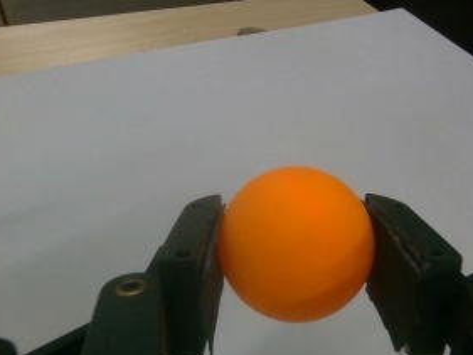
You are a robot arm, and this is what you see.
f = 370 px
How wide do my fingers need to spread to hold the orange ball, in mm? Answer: My estimate is 34 mm.
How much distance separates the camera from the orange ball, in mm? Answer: The orange ball sits about 71 mm away.
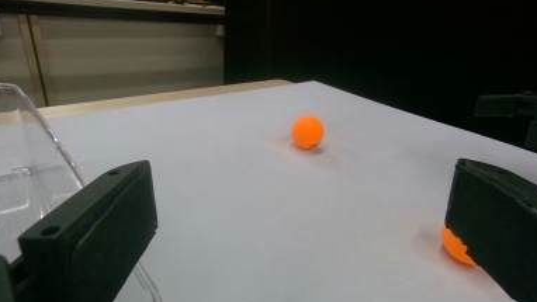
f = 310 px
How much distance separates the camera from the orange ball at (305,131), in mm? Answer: The orange ball at (305,131) sits about 365 mm away.
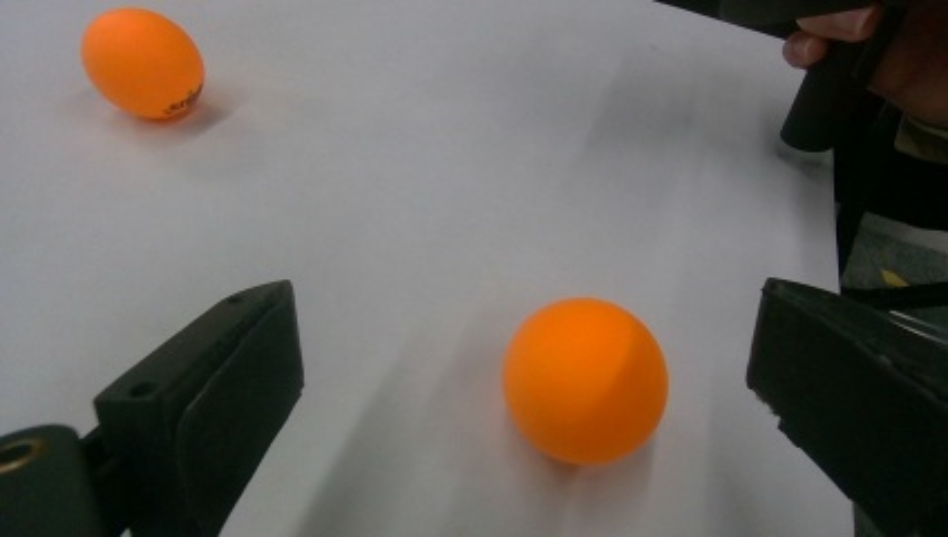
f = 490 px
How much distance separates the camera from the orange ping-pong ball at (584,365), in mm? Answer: The orange ping-pong ball at (584,365) sits about 108 mm away.
